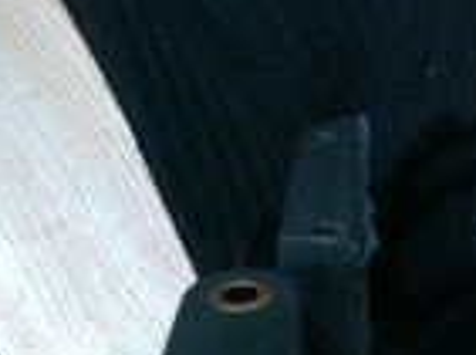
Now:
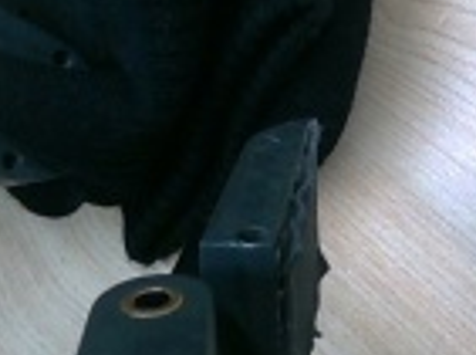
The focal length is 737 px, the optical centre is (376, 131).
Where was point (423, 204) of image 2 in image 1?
out of view
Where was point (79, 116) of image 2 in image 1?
moved
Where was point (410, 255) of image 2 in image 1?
out of view
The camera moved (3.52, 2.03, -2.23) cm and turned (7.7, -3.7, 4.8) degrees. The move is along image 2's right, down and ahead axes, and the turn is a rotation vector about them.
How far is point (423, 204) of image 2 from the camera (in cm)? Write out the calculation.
Same point in image 1: out of view, so can't triangulate
Depth by eye ~ 14.1 cm
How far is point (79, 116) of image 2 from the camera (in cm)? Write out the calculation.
Same point in image 1: it moved, so can't triangulate
Depth by eye ~ 12.8 cm
